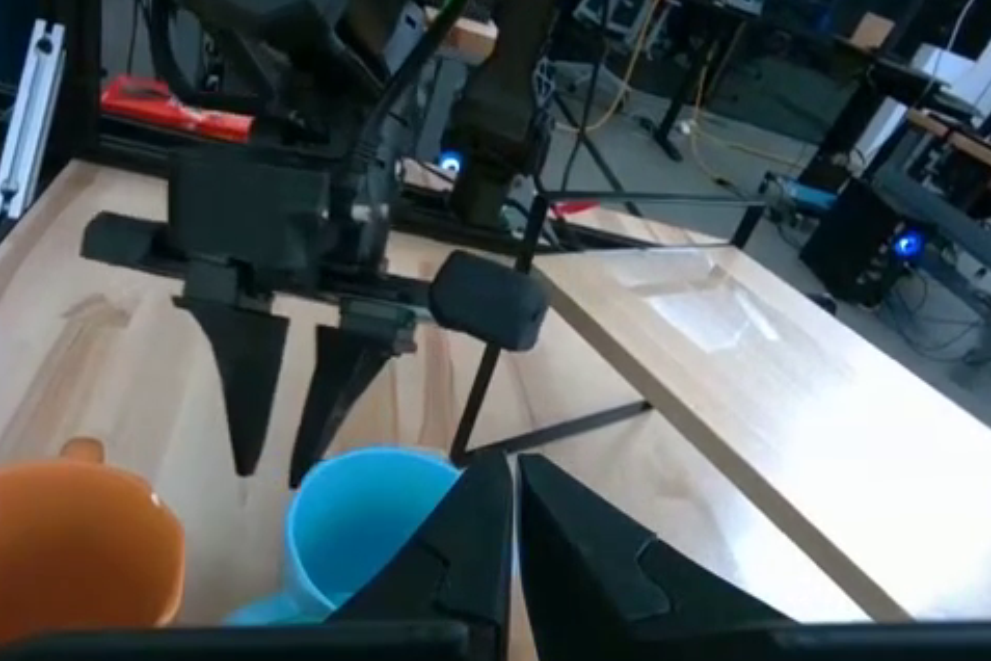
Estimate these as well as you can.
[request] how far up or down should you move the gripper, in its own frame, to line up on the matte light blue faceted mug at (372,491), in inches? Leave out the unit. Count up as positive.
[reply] -3.5
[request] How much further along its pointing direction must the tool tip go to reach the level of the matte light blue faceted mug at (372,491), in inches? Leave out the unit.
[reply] 5.7
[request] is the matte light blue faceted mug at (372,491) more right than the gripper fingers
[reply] no
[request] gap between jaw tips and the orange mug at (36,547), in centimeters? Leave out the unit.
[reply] 21.3
